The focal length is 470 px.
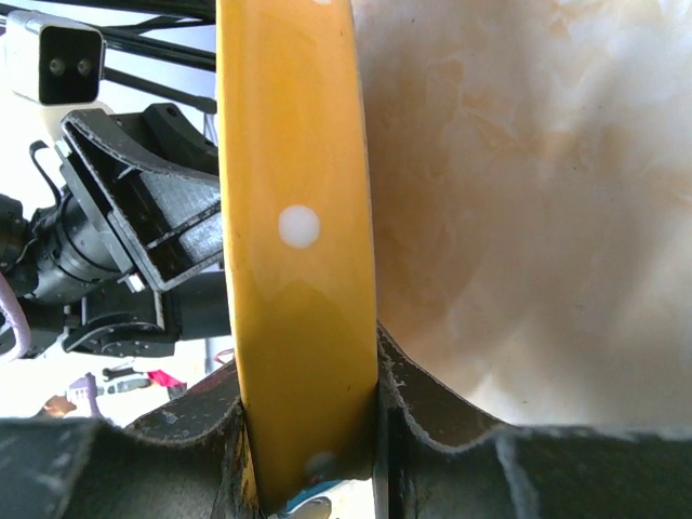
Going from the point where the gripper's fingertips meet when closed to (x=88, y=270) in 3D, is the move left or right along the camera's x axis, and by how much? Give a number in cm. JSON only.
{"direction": "left", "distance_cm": 15.1}

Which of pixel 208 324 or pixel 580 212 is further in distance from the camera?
pixel 208 324

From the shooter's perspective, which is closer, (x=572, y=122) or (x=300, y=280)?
(x=300, y=280)

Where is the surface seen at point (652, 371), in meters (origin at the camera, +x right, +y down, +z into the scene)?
(0.063, 0.023, 0.096)

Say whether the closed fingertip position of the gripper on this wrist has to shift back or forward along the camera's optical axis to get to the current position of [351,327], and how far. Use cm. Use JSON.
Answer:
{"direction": "back", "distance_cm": 6.1}

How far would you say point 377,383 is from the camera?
0.308ft

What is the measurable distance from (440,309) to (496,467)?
0.13 meters

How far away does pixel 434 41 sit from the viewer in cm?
15.6

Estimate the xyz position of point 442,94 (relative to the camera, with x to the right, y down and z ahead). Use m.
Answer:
(0.032, -0.054, 0.154)

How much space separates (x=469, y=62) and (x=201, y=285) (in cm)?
32.9

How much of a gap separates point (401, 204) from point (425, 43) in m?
0.06

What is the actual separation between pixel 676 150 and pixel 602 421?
2.40 inches

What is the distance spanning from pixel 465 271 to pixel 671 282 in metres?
0.06

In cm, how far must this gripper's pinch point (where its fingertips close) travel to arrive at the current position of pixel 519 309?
5.8

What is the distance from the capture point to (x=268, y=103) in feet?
0.26

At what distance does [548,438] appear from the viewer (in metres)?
0.03

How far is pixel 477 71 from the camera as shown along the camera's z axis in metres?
0.14

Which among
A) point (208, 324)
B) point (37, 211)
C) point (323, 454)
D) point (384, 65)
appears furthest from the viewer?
point (208, 324)

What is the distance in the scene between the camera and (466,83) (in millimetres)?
143

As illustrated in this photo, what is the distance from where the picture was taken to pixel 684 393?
0.296ft

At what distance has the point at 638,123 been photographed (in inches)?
3.73

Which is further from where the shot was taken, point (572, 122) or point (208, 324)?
point (208, 324)

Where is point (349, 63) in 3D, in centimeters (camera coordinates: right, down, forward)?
(0.1, -3.5, 8.4)

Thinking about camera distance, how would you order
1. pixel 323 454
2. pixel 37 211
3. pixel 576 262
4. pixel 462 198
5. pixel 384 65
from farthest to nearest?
pixel 37 211 → pixel 384 65 → pixel 462 198 → pixel 576 262 → pixel 323 454

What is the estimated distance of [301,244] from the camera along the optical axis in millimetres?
82

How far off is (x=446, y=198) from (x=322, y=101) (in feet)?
0.28

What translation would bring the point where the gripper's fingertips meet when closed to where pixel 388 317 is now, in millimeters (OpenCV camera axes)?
(25, 3, 53)
